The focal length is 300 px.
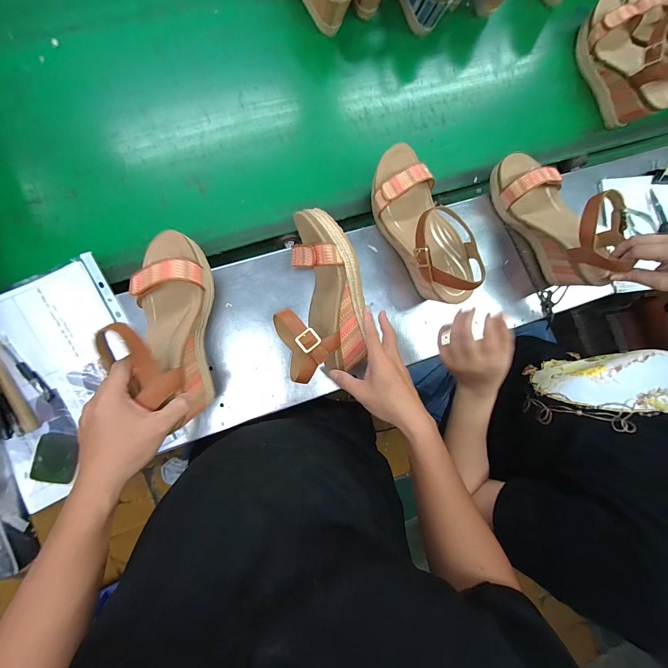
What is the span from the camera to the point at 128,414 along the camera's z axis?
30.8 centimetres

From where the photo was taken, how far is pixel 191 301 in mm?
398

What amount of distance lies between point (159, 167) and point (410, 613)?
2.071ft

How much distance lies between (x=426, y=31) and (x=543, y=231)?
41.7 centimetres

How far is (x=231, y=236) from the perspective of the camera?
1.651 feet

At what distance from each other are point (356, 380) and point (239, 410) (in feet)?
0.68

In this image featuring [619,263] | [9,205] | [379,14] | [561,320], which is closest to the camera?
[619,263]

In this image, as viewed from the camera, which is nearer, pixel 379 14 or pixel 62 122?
pixel 62 122

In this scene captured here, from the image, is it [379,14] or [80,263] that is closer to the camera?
[80,263]

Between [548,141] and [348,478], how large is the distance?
0.72 metres

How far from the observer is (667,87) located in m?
0.55

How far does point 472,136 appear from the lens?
22.46 inches

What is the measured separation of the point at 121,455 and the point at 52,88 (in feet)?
1.93

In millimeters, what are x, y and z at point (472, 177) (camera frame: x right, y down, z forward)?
(258, -291, 569)

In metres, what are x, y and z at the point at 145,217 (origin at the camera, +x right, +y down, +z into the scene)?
(-0.303, -0.187, 0.489)

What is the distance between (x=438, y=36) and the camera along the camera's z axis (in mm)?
588

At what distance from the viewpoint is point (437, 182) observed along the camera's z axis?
568mm

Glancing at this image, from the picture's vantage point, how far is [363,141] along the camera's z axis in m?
0.54

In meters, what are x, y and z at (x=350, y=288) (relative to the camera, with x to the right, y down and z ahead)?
(0.024, -0.066, 0.437)

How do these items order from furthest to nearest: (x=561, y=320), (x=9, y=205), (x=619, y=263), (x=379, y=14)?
(x=561, y=320) → (x=379, y=14) → (x=9, y=205) → (x=619, y=263)

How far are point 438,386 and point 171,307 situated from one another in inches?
19.77

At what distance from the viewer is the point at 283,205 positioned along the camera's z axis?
20.24 inches

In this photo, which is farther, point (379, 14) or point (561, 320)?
point (561, 320)
